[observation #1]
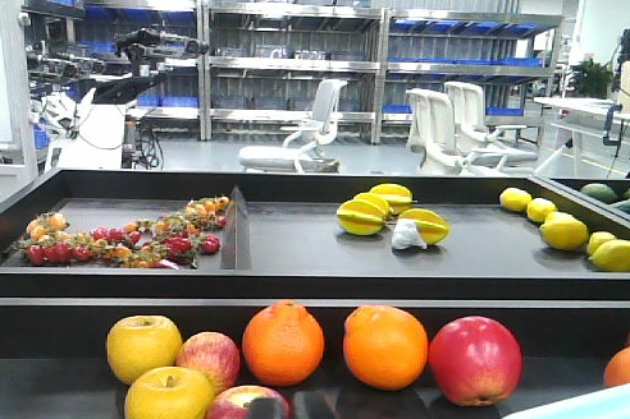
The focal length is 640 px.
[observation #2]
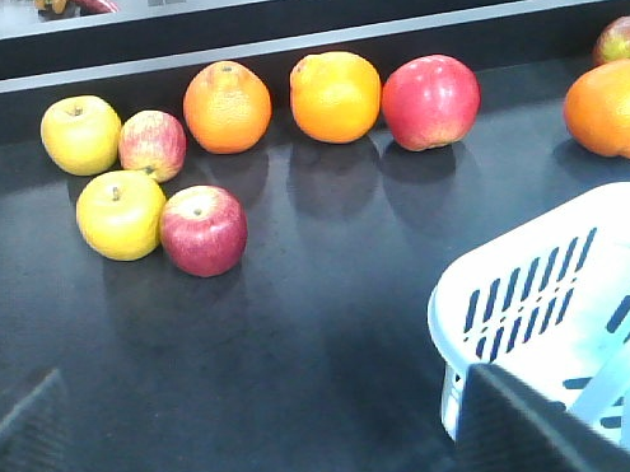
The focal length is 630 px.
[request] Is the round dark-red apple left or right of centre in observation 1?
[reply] right
